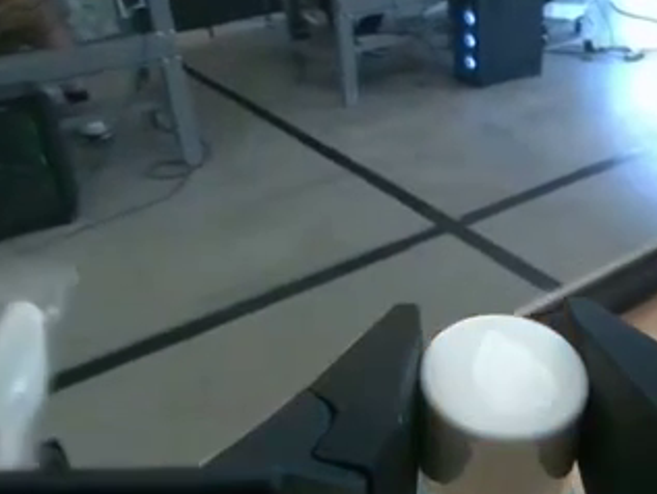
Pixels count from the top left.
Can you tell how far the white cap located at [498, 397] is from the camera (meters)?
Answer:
0.08 metres
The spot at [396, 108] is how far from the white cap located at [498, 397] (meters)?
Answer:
3.57 metres
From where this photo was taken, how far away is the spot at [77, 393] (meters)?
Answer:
1.85 metres
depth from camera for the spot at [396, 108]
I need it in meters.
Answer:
3.55 metres
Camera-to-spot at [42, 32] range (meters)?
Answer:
2.83 metres
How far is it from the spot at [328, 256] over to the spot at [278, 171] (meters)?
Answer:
0.81 metres
